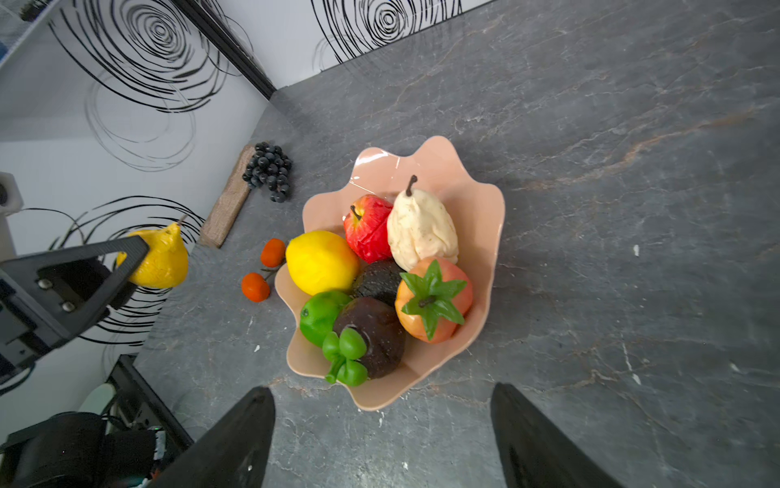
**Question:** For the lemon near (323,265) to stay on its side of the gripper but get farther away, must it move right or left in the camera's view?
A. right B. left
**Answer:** B

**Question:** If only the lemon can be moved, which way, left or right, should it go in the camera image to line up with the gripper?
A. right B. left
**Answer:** A

